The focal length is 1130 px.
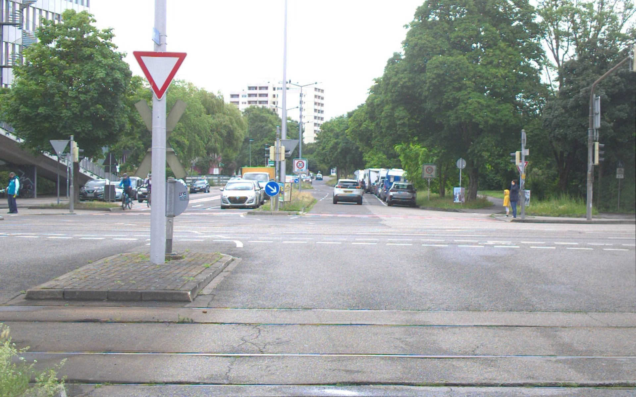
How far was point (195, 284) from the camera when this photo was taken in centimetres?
1453

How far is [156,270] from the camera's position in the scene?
53.4 feet

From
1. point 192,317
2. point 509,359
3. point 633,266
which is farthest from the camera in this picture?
point 633,266

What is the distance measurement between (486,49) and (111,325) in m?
56.1

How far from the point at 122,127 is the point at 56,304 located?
1538 inches

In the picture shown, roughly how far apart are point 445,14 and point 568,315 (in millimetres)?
55631

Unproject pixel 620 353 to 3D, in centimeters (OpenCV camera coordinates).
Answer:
(275, 143, 1023)

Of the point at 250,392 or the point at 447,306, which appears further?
the point at 447,306

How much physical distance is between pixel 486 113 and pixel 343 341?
53.9m

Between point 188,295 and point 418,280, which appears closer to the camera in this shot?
point 188,295

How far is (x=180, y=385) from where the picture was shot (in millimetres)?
8329

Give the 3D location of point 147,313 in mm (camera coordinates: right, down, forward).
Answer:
(-1862, 1313, 12566)

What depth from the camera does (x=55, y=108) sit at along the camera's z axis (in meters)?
50.3

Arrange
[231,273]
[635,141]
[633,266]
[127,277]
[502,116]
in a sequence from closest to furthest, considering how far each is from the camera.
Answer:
[127,277] → [231,273] → [633,266] → [635,141] → [502,116]

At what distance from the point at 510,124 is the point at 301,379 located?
57694mm

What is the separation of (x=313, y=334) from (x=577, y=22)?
55865 millimetres

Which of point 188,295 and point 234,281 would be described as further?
point 234,281

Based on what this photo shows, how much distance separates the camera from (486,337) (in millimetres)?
11068

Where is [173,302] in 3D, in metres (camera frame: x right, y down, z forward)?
(-1.72, 1.29, 13.65)

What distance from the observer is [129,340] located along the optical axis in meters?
10.4

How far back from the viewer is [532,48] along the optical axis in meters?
65.8

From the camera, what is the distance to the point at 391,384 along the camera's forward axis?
8399 mm

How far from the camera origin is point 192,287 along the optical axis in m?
14.2
